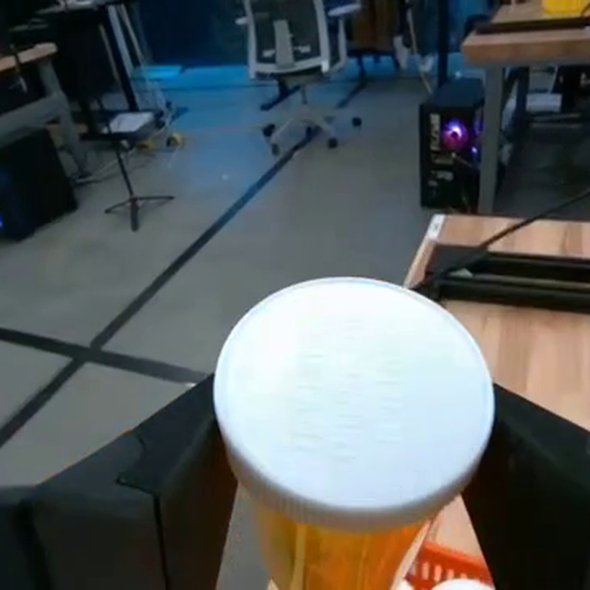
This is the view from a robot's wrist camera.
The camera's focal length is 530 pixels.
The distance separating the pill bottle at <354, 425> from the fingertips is 3.5 cm.
